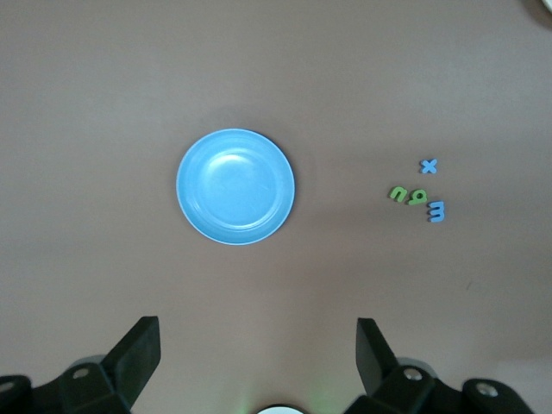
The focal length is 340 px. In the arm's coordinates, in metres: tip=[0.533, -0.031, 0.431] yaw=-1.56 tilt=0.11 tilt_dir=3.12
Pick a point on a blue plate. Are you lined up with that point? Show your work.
Blue plate: at (235, 177)
Spot straight below the gripper: (273, 196)
Error right in the picture: about -0.067 m
Error up in the picture: about 0.036 m
Picture right, in the arm's axes = (cos(yaw), sin(yaw)) = (cos(-1.56), sin(-1.56)) = (0.011, -1.000)
Picture up, in the arm's axes = (-sin(yaw), cos(yaw)) = (1.000, 0.011)
Move = error right * picture right + error up * picture up = -0.067 * (0.011, -1.000) + 0.036 * (1.000, 0.011) = (0.035, 0.067) m
New position = tip + move = (0.533, -0.031) + (0.035, 0.067) = (0.568, 0.036) m
Distance to move = sqrt(0.035^2 + 0.067^2) = 0.076 m
Lined up (within 0.02 m)? 0.076 >= 0.02, so no
